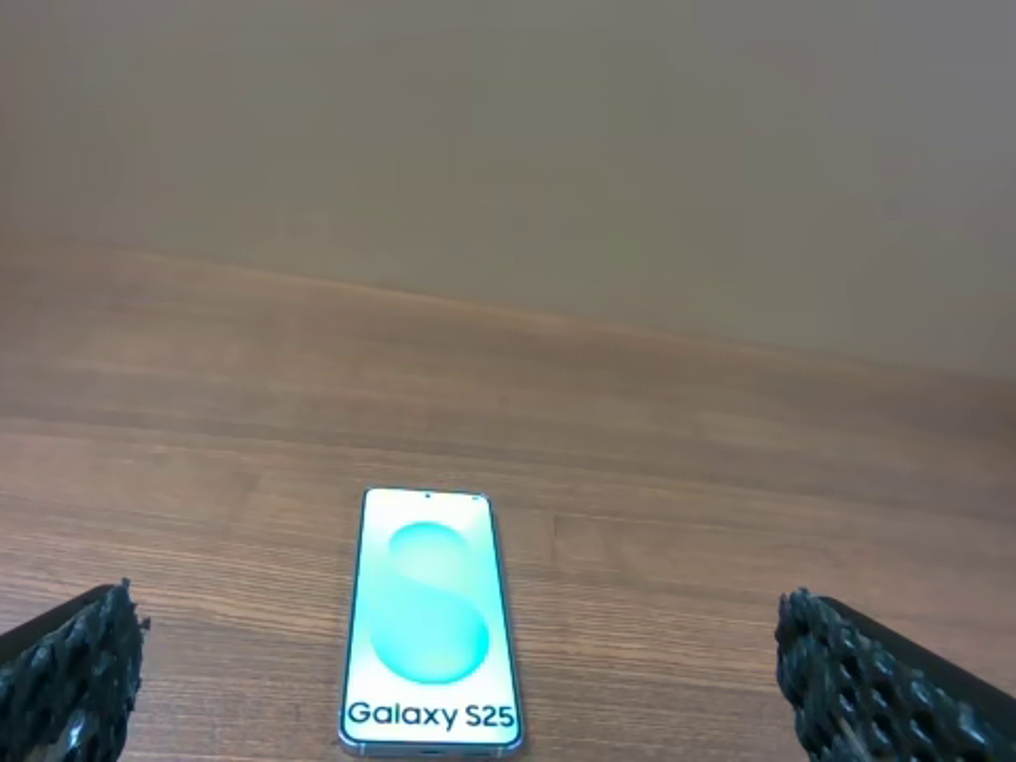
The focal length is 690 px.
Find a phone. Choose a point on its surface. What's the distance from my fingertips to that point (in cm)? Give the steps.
Where the fingertips would meet: at (467, 626), depth ≈ 9.5 cm
Phone: at (432, 680), depth ≈ 27.5 cm
Ahead = object depth - fingertip depth = 27.5 - 9.5 = 18.0 cm
Right of the fingertips ≈ -1.6 cm
Down from the fingertips ≈ 8.6 cm
Distance = √(ahead² + right² + down²) = √(18.0² + (-1.6)² + 8.6²) = 20.0 cm
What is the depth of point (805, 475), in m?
0.467
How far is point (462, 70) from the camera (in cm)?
53.3
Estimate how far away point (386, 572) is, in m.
0.319
